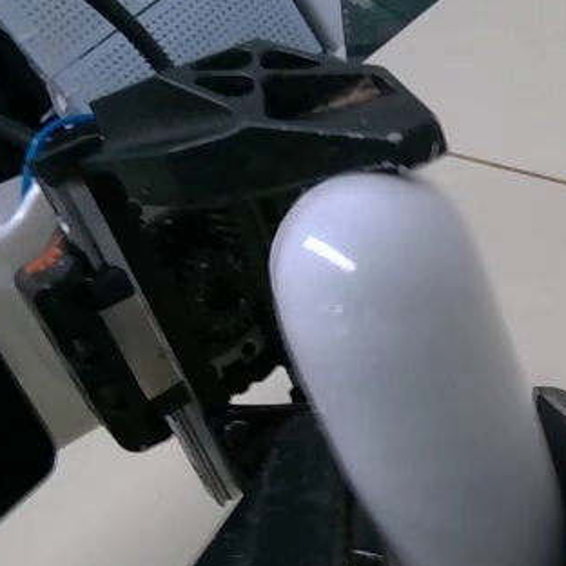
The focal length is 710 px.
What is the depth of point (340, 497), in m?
0.065
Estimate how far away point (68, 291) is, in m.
0.131
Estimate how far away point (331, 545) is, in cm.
6.1
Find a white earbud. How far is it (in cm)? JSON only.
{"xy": [416, 385], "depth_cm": 7.0}
